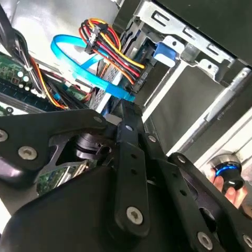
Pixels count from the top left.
What depth does the camera see the surface at (70, 198) at? Use mm.
Answer: 65 mm
What is the distance between the camera and the surface at (157, 226)? Use mm.
Answer: 72 mm
Assess if the surface at (112, 69) is at a larger distance from the camera than the surface at (74, 82).
Answer: No
I'd like the distance from the camera to the surface at (64, 199). Use mm.
Answer: 64 mm
what is distance of the surface at (23, 46) to the camera
Use mm.
Answer: 223 mm
Could you estimate how far the surface at (171, 106) is from the camera? Use mm.
Answer: 282 mm
